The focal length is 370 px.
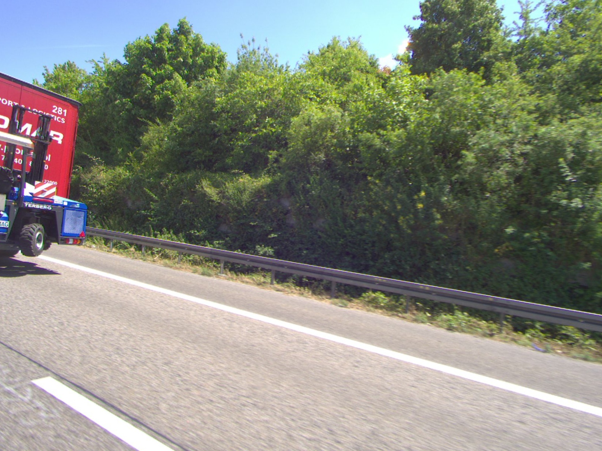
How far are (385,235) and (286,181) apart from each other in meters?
4.86

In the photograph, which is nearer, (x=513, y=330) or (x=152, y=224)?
(x=513, y=330)

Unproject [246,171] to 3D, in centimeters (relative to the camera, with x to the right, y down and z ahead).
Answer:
(-280, -268, 1901)

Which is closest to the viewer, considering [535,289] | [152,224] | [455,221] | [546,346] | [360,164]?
[546,346]

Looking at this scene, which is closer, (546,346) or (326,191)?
(546,346)

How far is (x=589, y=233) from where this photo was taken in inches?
389

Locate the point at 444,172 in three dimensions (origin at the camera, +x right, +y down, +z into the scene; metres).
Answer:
(4.50, -1.59, 11.87)

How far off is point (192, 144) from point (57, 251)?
13744 millimetres

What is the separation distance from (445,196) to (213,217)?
9.52 metres

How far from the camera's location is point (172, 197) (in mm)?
17557

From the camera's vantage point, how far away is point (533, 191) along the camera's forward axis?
10972mm

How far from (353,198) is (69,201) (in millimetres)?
9025

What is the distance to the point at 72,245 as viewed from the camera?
7616 millimetres

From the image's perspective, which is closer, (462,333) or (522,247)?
(462,333)

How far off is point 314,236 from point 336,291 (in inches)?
134

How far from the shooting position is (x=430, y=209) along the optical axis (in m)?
11.7

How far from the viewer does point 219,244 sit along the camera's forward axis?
14977 millimetres

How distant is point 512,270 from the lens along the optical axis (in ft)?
33.9

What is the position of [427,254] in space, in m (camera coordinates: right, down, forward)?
(3.87, 0.87, 11.52)

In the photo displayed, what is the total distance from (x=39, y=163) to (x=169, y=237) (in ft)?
23.4

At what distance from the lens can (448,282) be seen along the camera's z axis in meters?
10.8

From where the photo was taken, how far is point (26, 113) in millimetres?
7258

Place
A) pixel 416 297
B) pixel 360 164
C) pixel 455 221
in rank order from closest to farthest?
pixel 416 297, pixel 455 221, pixel 360 164
